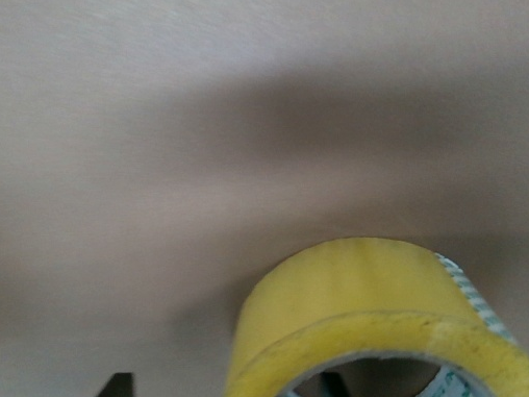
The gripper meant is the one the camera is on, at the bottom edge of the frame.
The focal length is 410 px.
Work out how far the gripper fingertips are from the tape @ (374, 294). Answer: 82 millimeters
